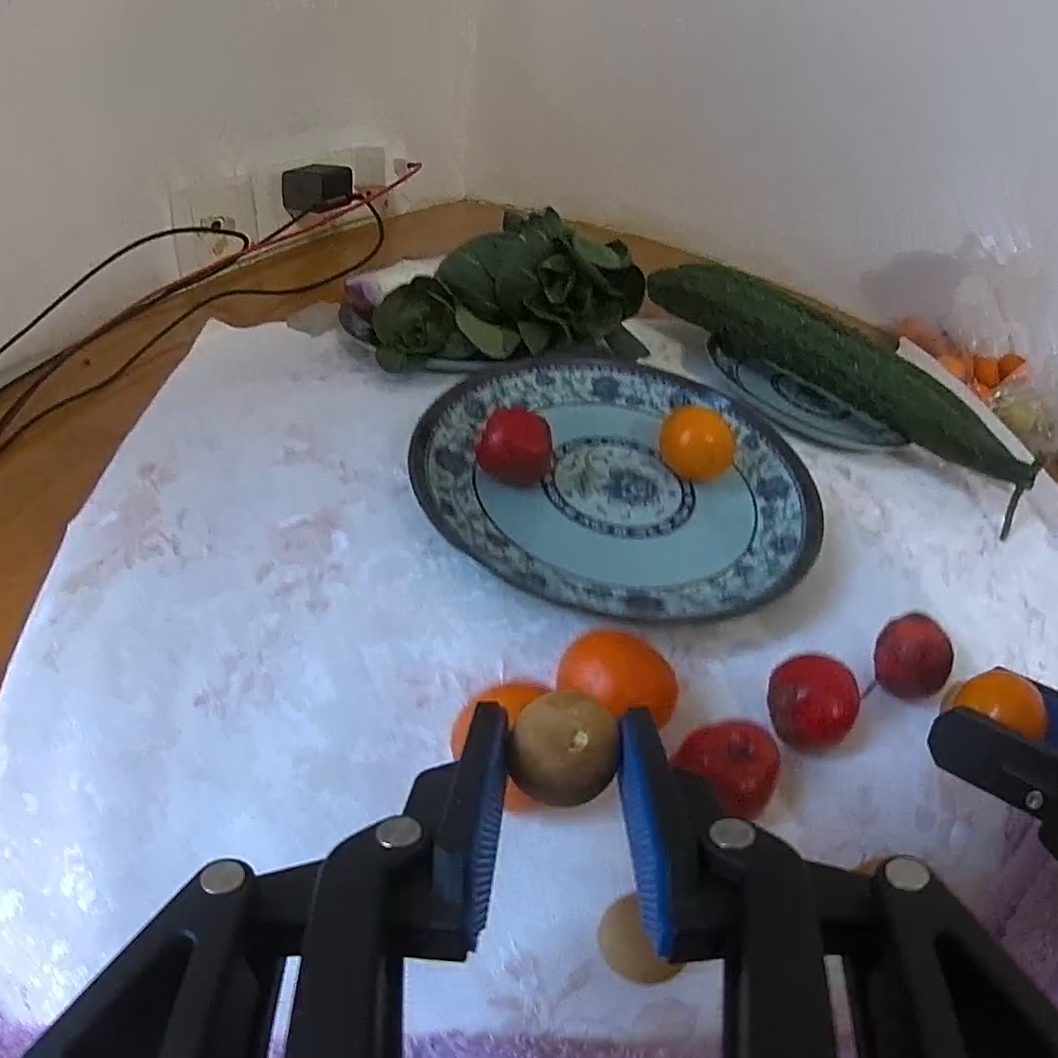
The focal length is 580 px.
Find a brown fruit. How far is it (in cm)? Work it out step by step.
Location: (562, 748)
Edges: (564, 689), (564, 807)
Apparent size = 807 - 689 = 118 px
Physical size ~ 2.4 cm
Depth = focal length * physical size / apparent size = 580 * 2.4 / 118 = 11.8 cm
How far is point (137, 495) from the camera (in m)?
0.22
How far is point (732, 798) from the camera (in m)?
0.14
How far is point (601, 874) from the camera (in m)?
0.14
